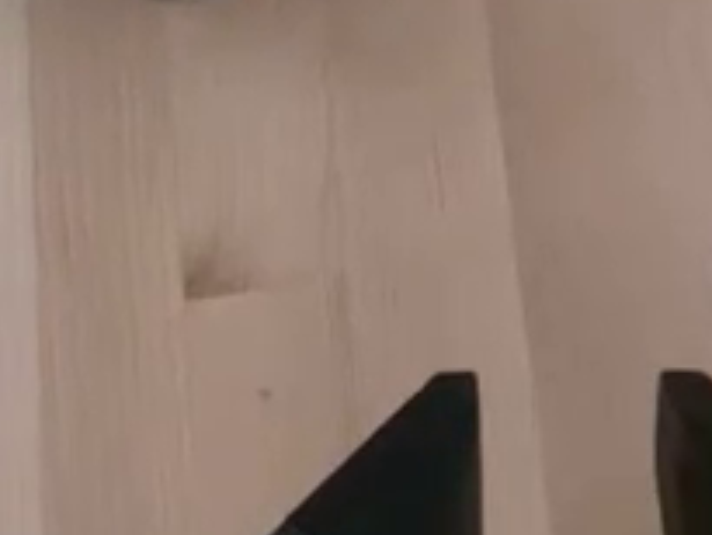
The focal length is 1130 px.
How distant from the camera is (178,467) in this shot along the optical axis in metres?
0.31

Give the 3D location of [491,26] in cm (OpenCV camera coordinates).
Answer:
(3.8, -6.6, 30.3)

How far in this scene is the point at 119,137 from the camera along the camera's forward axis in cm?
33.9

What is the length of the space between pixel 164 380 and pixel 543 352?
0.11 meters

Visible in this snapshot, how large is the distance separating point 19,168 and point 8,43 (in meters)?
0.04

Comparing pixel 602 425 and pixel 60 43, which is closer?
pixel 602 425

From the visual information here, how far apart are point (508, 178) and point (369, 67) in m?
0.05

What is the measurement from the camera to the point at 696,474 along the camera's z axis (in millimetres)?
92

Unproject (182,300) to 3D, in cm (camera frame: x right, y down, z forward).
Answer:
(-4.7, 0.9, 32.1)

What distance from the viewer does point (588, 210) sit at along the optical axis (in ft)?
0.93

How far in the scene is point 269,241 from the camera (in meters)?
0.32

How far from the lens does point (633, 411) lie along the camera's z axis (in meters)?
0.27

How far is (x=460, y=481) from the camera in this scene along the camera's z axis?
0.08 m

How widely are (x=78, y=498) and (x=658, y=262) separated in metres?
0.17

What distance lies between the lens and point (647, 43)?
0.938 feet

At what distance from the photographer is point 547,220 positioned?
28.7 cm

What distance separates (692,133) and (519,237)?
5.1 centimetres

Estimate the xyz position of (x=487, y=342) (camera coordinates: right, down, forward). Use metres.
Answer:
(0.034, 0.019, 0.286)

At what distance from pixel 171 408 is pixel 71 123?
94 mm

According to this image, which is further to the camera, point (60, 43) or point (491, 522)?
point (60, 43)
